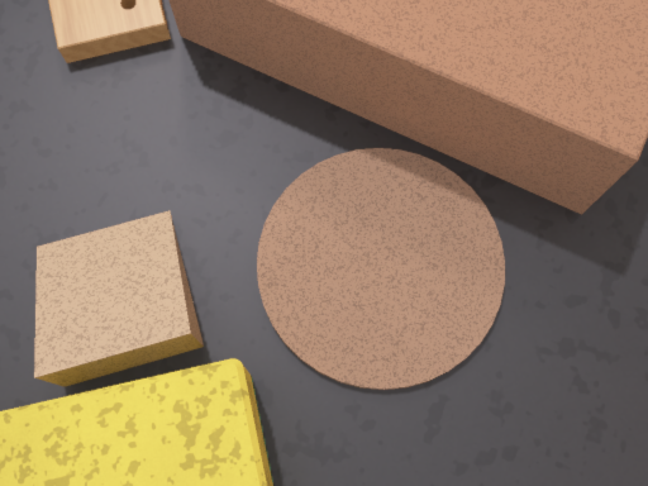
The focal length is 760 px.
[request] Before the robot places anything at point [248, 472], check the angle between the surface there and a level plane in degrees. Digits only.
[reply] 0
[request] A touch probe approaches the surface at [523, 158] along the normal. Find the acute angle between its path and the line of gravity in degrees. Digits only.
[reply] 90
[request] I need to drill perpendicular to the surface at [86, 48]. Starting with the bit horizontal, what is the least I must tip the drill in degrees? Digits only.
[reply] 1
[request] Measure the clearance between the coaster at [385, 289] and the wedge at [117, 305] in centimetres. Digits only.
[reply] 2.6
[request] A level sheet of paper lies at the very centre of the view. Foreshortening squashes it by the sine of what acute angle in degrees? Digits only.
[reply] 74
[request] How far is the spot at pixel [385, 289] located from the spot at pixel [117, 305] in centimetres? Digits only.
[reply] 9.9
